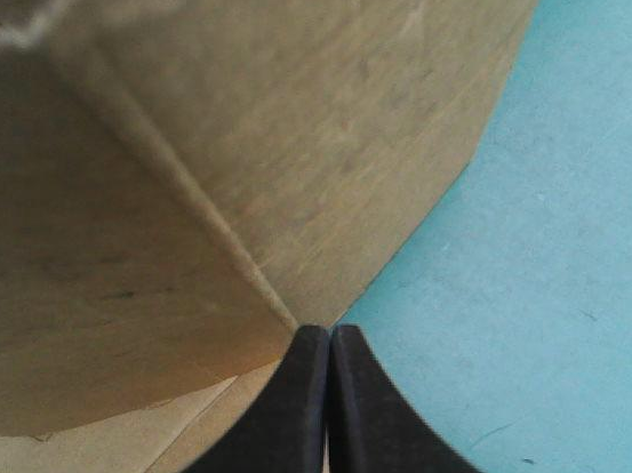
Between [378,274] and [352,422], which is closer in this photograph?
[352,422]

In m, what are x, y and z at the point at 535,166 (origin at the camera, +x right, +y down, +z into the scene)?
(0.087, -0.028, 0.224)

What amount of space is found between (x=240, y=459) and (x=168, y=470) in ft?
0.470

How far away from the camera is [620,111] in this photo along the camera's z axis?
22.9 cm

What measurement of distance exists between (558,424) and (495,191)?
0.285 ft

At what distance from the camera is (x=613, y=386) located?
197mm

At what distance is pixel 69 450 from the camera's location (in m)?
0.203

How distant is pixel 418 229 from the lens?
219mm

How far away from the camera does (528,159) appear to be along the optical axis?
0.739 feet

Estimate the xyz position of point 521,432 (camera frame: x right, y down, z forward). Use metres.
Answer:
(0.070, 0.066, 0.194)

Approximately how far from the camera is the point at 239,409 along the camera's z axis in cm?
20.3

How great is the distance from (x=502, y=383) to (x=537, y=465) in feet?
0.090

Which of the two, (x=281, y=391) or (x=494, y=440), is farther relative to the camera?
(x=494, y=440)

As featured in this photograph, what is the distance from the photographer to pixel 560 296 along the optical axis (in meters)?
0.208

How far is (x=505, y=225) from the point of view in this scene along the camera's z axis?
21.7 cm

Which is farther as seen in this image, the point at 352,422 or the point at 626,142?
the point at 626,142
